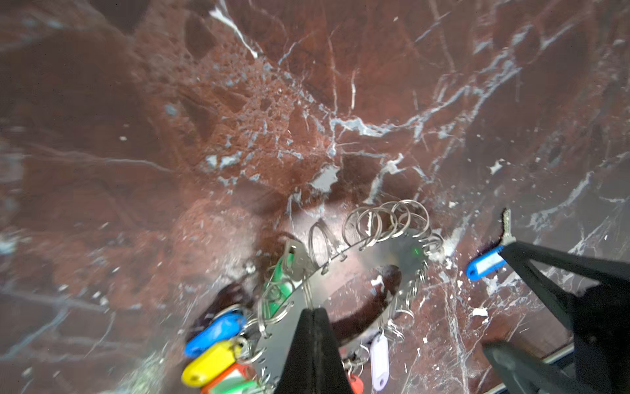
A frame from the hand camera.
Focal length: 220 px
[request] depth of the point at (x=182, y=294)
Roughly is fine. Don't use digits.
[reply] six inches
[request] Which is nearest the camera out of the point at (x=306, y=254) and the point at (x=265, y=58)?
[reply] the point at (x=265, y=58)
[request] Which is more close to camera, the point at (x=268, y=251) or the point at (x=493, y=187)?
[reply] the point at (x=268, y=251)
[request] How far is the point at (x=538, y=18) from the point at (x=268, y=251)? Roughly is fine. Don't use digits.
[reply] ten inches
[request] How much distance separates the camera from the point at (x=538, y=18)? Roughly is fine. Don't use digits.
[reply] six inches
